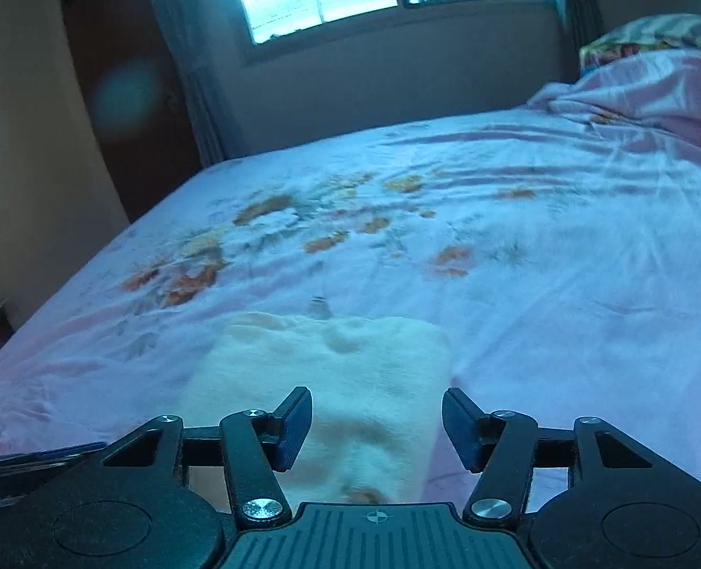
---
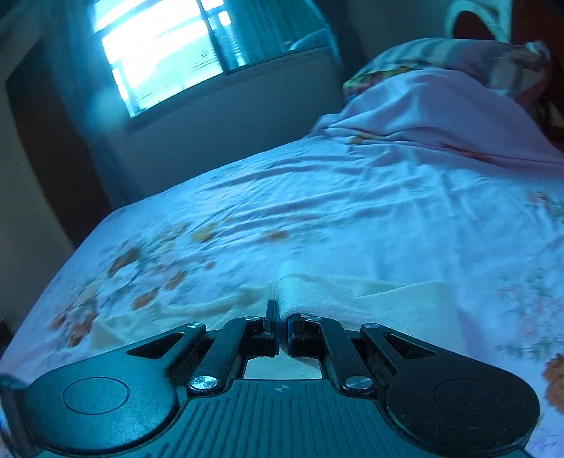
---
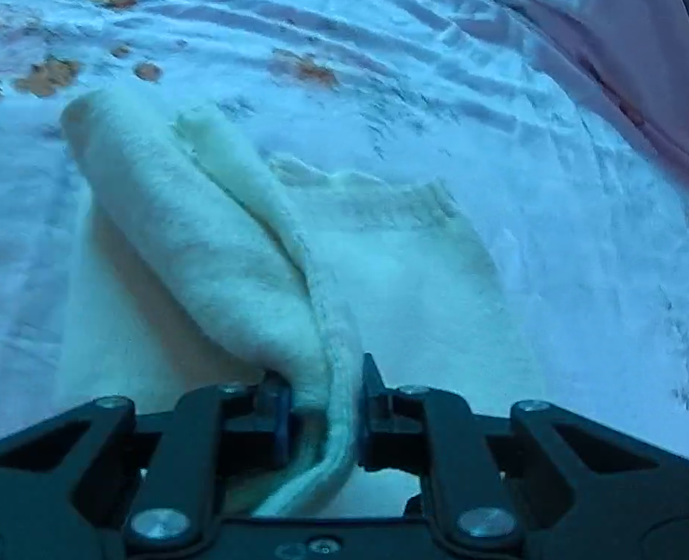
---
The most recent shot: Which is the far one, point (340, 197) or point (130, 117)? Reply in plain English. Point (340, 197), by depth.
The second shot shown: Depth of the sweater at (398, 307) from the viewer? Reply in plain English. About 0.256 m from the camera.
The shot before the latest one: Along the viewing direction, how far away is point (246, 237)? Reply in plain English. Approximately 0.503 m.
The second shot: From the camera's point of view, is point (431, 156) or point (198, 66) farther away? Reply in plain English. Point (198, 66) lies farther out.
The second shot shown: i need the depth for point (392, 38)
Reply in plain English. 1.279 m, roughly.
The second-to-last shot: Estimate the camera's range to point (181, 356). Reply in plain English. Maybe 0.068 m.
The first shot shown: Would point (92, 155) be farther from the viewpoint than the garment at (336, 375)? Yes
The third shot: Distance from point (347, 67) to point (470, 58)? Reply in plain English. 0.206 m or so.
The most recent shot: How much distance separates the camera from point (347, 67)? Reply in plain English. Approximately 0.451 m.
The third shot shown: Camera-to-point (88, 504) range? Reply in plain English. Maybe 0.070 m.
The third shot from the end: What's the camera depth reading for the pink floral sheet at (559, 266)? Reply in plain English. About 0.335 m.
